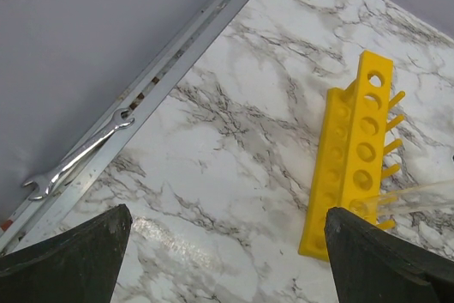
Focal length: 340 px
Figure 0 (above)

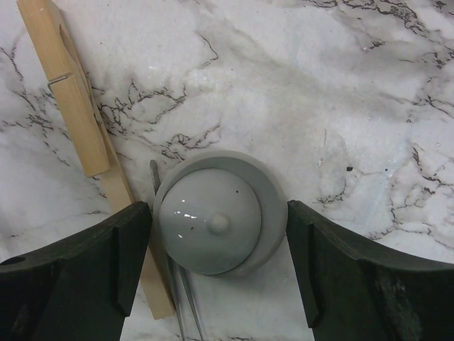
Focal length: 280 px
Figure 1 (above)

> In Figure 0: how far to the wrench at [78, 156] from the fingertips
around 300 millimetres
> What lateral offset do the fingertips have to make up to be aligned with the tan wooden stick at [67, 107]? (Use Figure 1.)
left by 72 millimetres
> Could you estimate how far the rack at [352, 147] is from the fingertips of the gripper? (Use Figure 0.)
around 232 millimetres
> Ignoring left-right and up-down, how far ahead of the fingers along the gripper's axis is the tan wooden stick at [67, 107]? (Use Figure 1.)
around 30 millimetres
